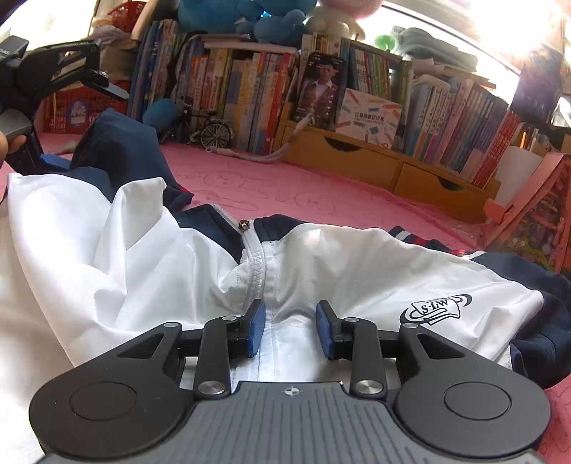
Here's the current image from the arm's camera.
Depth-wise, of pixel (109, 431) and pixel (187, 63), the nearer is pixel (109, 431).
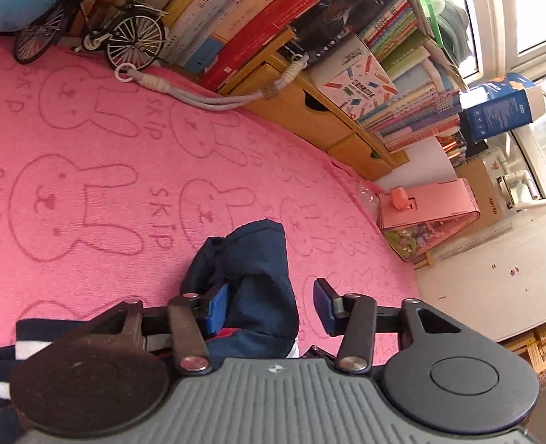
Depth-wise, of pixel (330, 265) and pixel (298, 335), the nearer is pixel (298, 335).
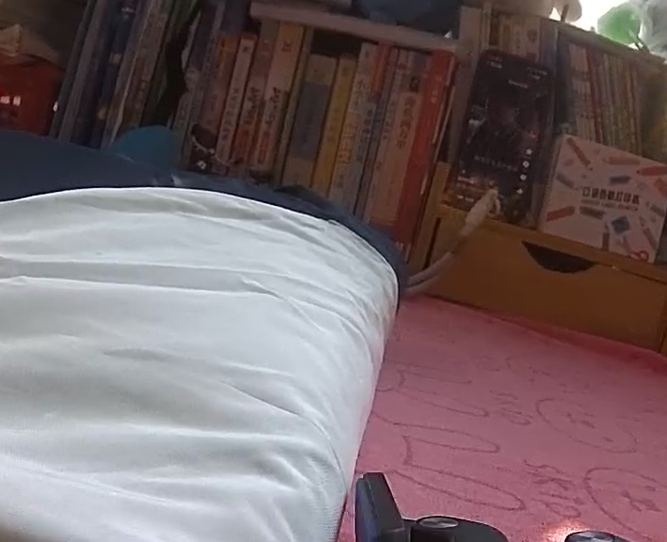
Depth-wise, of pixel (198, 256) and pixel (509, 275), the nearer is pixel (198, 256).
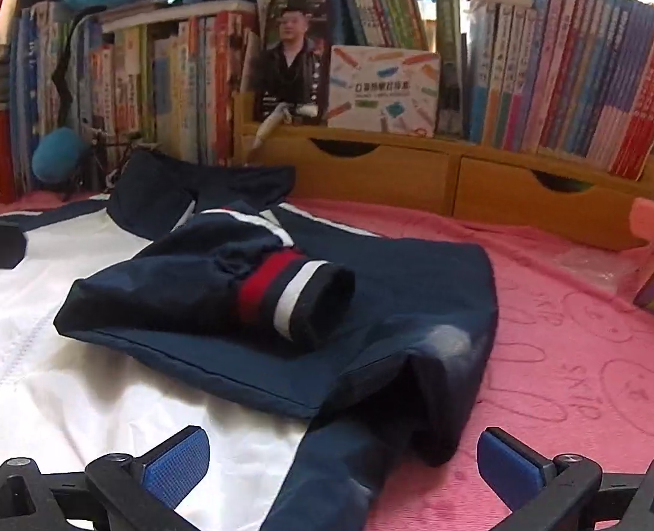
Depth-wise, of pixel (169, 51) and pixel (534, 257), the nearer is pixel (534, 257).
